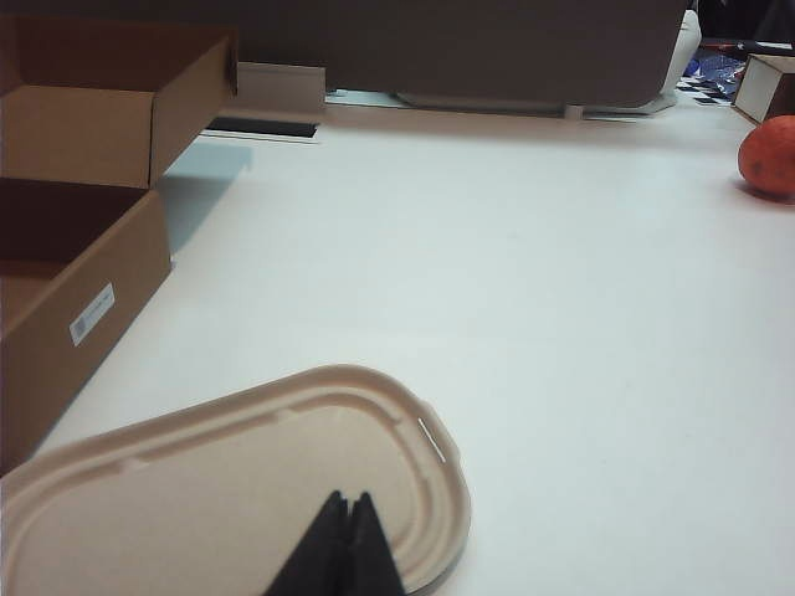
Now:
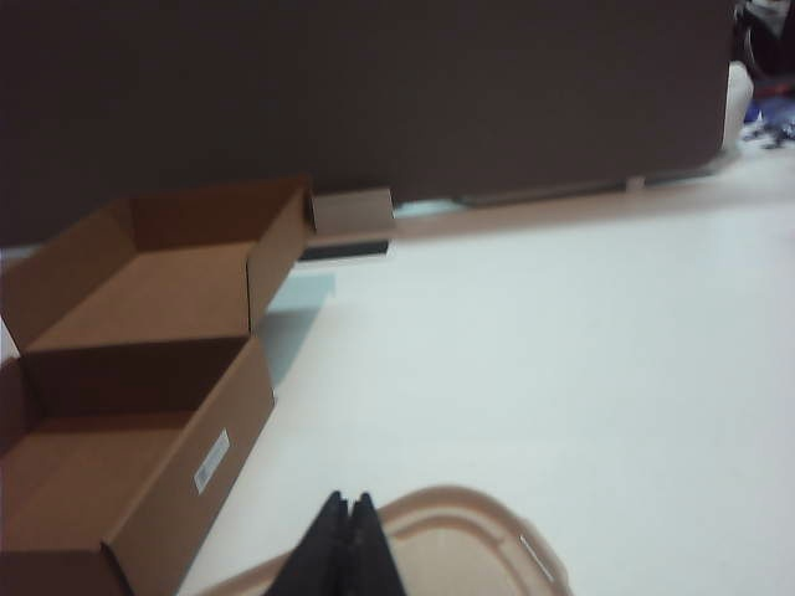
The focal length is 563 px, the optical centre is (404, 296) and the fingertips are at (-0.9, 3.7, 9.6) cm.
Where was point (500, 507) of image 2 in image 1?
[403, 390]
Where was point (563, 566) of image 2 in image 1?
[457, 449]
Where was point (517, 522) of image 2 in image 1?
[417, 405]
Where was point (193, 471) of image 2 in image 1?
[69, 320]
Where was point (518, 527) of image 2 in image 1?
[418, 410]
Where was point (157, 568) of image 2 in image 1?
[22, 414]
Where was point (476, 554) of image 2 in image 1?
[371, 431]
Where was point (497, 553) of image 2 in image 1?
[393, 432]
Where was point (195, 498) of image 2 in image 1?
[70, 349]
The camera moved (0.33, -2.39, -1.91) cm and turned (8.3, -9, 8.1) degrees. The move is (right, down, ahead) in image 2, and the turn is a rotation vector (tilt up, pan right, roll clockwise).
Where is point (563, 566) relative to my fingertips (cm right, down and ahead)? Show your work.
Same point in image 1: (457, 449)
Lens distortion: small
Corrected for the turn = (457, 449) rotated by (-8.3, 9, -8.1) degrees = (583, 531)
Disparity in y = 531 - 566 = -35 px
Pixels from centre = 531 - 296 = 235 px
Depth = (focal length · move down - pixels from centre · move ahead) / disparity = (563 · (-2.39) - 235 · (-1.91)) / (-35) = (-1345.57 - (-448.85)) / (-35) = -896.72 / (-35) = 25.6 cm
Right of the camera = (x - centre x) · depth / focal length = (563 - 404) · 25.6 / 563 = 7.2 cm
Down from the camera = (y - centre y) · depth / focal length = (566 - 296) · 25.6 / 563 = 12.3 cm
From the fingertips = (right, down, depth) - fingertips = (7.2, 12.3, 25.6) - (-0.9, 3.7, 9.6) = (8.1, 8.6, 16.0) cm
Between the fingers? no
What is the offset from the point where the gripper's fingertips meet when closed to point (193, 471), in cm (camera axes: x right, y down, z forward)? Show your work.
Same point in image 1: (69, 320)
Lens distortion: small
Corrected for the turn = (69, 320) rotated by (-8.3, 9, -8.1) degrees = (185, 437)
Disparity in y = 437 - 471 = -34 px
Pixels from centre = 437 - 296 = 141 px
Depth = (focal length · move down - pixels from centre · move ahead) / disparity = (563 · (-2.39) - 141 · (-1.91)) / (-34) = (-1345.57 - (-269.31)) / (-34) = -1076.26 / (-34) = 31.7 cm
Right of the camera = (x - centre x) · depth / focal length = (193 - 404) · 31.7 / 563 = -11.9 cm
Down from the camera = (y - centre y) · depth / focal length = (471 - 296) · 31.7 / 563 = 9.9 cm
From the fingertips = (right, down, depth) - fingertips = (-11.9, 9.9, 31.7) - (-0.9, 3.7, 9.6) = (-11.0, 6.2, 22.1) cm
Between the fingers? no
